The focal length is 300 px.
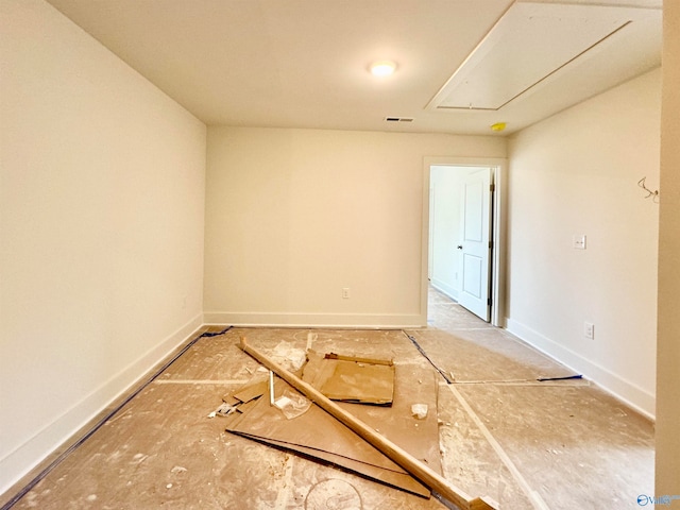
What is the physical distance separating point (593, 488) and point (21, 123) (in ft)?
10.2

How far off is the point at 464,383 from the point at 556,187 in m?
2.00

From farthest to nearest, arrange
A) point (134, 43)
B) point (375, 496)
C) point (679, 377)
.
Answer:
point (134, 43) → point (375, 496) → point (679, 377)

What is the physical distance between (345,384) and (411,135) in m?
2.83

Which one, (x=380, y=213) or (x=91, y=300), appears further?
(x=380, y=213)

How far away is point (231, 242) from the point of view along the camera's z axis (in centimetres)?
351

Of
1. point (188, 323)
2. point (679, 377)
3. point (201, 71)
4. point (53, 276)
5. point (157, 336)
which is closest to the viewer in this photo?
point (679, 377)

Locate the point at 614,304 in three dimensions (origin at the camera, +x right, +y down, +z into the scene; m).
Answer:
(2.05, 0.37, 2.25)

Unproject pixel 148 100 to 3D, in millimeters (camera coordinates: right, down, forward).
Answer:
(-1491, -1202, 2346)

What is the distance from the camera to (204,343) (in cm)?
298

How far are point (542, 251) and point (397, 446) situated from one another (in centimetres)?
249

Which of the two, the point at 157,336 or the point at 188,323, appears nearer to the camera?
the point at 157,336

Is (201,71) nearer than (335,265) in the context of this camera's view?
Yes

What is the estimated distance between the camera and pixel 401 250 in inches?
141

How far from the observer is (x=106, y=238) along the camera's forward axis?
1946 millimetres

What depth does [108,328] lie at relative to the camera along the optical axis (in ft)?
6.48

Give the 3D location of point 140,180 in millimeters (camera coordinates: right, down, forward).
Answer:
(-1504, -566, 2277)

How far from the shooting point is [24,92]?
4.57 ft

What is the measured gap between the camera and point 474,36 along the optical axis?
1743 mm

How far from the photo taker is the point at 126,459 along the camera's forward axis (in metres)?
1.50

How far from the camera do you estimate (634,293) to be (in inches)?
82.8

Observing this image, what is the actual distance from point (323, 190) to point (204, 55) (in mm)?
1783

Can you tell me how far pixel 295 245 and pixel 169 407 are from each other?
79.7 inches
